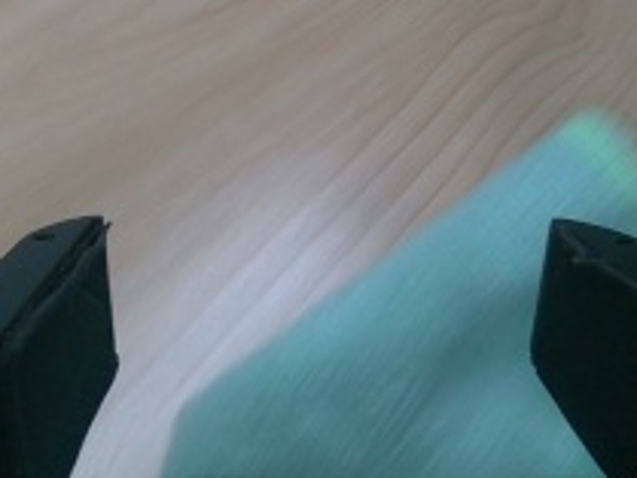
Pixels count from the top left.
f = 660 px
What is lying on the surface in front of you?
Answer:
A teal cloth.
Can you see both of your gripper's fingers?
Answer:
Yes, both are partly visible.
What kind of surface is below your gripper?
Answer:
It is a light brown surface with a wood grain pattern.
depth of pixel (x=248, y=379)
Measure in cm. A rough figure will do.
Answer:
18
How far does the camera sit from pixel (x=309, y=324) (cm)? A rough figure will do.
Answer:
19
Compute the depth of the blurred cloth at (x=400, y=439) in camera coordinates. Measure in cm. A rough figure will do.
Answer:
17
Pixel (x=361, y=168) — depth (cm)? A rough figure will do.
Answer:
23
